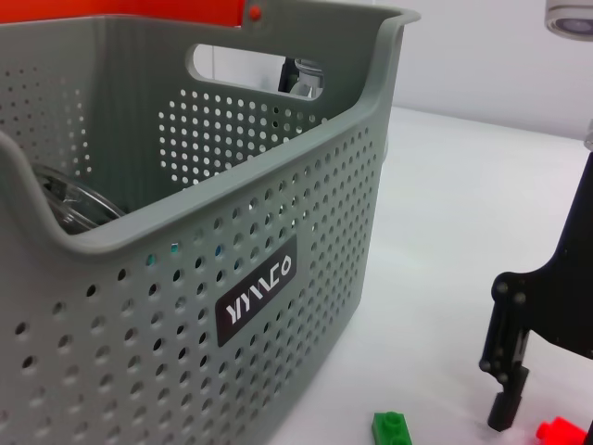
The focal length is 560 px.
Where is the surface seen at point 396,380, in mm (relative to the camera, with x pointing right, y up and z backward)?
(62, -91, -334)

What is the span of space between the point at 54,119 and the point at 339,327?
24.8cm

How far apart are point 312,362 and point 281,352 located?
0.054m

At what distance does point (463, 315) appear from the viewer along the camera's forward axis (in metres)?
0.396

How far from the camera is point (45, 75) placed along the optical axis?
1.276 ft

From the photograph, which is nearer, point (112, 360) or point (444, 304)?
point (112, 360)

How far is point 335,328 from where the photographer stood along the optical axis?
13.31 inches

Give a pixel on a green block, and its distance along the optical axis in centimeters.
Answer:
(394, 429), 28.8 centimeters

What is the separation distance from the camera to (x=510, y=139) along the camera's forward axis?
2.553 feet

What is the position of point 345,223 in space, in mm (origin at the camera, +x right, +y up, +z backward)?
(29, 1, -298)

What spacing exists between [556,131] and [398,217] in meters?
0.436

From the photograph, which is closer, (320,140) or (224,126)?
(320,140)

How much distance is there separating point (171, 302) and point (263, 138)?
0.258 m

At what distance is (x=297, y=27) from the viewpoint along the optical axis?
37.0 centimetres

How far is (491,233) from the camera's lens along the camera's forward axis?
51.5 centimetres

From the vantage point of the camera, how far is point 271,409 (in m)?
0.275

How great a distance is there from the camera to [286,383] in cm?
28.4

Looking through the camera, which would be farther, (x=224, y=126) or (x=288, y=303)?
(x=224, y=126)
